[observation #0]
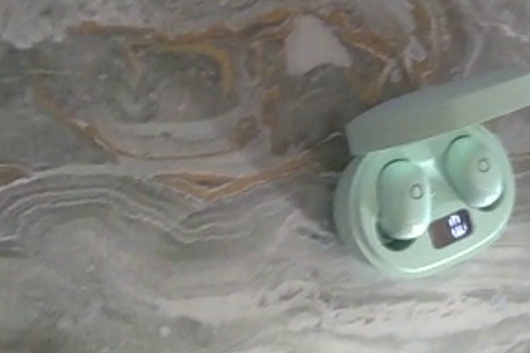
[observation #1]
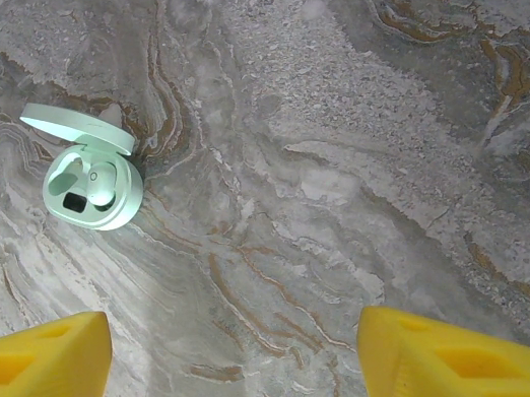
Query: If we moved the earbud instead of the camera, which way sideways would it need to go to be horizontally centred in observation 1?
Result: right
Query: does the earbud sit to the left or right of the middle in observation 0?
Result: right
